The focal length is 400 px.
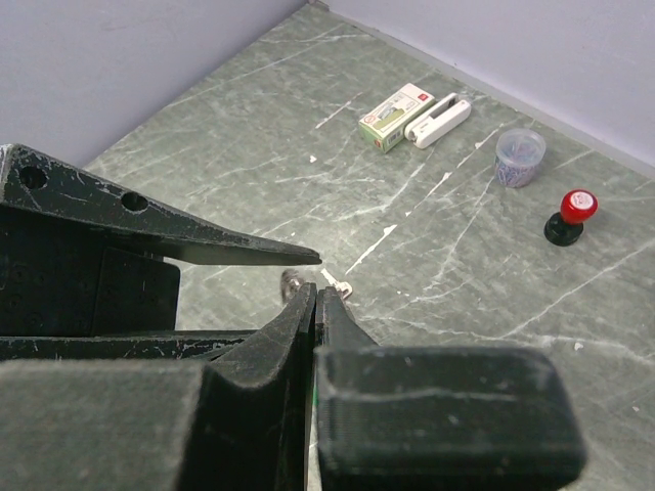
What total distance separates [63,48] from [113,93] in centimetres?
10.0

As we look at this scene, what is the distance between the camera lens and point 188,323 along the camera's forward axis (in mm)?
543

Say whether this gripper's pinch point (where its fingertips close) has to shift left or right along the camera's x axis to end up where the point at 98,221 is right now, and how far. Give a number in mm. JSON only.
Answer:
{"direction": "left", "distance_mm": 83}

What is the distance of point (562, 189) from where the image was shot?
0.542 metres

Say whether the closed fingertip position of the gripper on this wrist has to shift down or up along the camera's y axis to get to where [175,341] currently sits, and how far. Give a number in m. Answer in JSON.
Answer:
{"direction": "down", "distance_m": 0.021}

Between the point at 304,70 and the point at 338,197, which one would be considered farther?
the point at 304,70

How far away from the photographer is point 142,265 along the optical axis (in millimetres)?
189

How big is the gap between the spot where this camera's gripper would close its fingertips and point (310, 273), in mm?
400

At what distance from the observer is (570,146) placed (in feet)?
1.875

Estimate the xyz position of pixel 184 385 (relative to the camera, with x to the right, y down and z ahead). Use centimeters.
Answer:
(-1.2, 1.2, 3.3)

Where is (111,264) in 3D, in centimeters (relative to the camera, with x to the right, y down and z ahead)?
(-9.7, 0.9, 17.2)

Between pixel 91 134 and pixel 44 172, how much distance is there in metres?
0.698

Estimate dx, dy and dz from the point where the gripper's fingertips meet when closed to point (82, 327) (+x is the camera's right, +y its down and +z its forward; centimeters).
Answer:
(-9.6, 1.7, 0.7)

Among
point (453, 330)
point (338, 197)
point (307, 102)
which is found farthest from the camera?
point (307, 102)

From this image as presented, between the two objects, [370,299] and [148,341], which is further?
[370,299]

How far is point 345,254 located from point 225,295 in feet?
0.571

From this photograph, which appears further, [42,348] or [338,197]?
[338,197]

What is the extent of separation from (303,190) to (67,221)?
0.480 metres

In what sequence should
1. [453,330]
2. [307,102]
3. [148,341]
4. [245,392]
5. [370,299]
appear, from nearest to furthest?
[245,392]
[148,341]
[453,330]
[370,299]
[307,102]

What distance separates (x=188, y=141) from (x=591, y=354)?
676 mm

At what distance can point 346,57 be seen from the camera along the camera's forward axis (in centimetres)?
74.1

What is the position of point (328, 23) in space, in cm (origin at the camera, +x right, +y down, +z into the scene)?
(-1.4, -43.9, 79.9)

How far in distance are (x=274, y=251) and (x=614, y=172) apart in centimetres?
55.5

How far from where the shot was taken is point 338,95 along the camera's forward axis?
2.288 feet

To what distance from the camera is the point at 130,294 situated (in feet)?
0.594

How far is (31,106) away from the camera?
631 millimetres

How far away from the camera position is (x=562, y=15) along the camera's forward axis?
50.3cm
